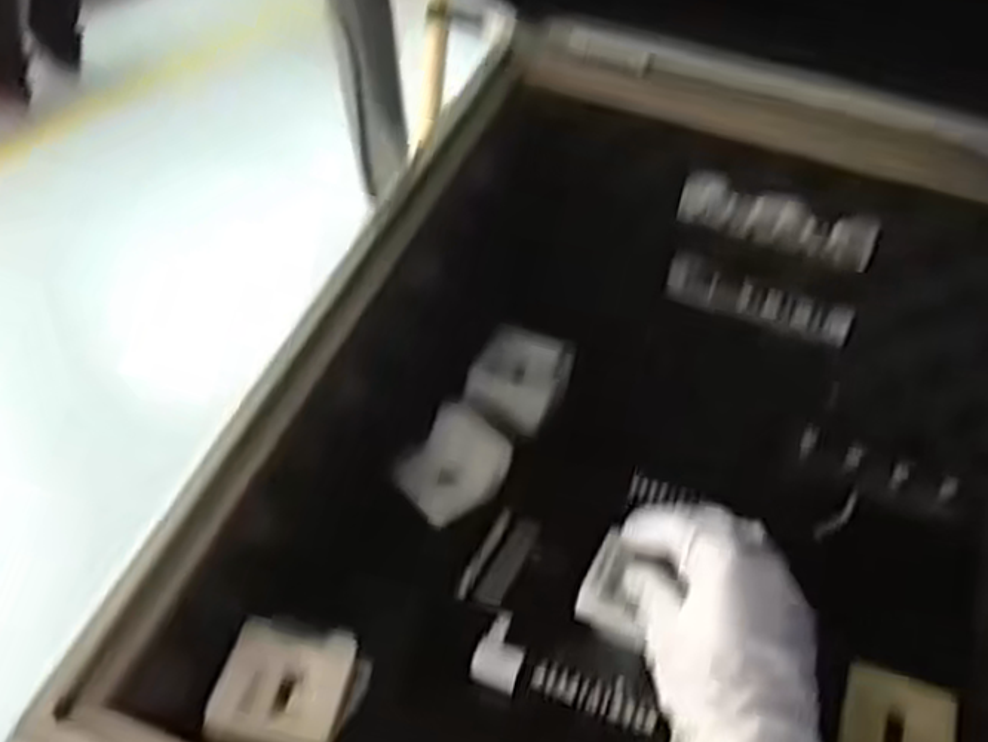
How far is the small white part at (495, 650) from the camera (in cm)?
49.8
